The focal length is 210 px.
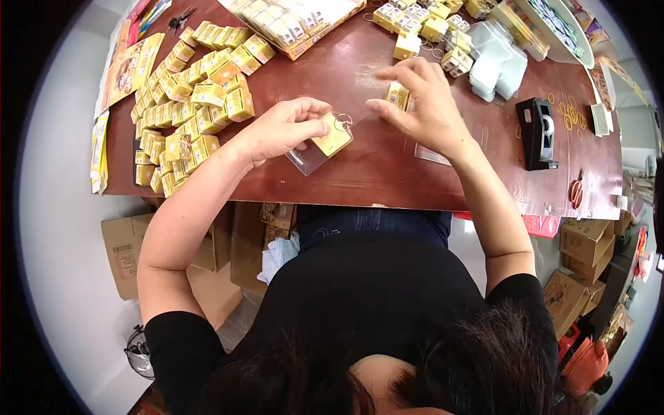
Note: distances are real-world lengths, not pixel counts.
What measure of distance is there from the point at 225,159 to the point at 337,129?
154 millimetres

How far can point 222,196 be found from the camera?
0.798 feet

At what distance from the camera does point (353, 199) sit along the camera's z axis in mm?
365

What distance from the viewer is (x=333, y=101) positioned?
0.338 meters

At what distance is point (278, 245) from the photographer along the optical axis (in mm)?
544

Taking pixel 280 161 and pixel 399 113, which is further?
pixel 280 161

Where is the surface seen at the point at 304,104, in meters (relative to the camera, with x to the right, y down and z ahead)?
(-0.057, -0.139, 0.264)

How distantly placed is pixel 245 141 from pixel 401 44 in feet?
0.976

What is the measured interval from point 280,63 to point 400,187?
1.090ft

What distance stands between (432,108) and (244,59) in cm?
33.5

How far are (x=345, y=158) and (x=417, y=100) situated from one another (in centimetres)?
17.2

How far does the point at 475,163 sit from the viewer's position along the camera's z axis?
0.222m

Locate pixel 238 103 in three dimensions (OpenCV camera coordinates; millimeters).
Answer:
(-188, -180, 304)

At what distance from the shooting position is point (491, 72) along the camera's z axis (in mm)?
266

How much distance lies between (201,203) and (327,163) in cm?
21.7

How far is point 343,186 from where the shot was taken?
36.4 centimetres

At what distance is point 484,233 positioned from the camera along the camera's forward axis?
28.4 cm

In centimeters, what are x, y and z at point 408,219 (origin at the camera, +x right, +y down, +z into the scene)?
(11.7, 2.4, 38.8)

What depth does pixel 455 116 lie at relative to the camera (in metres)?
0.213
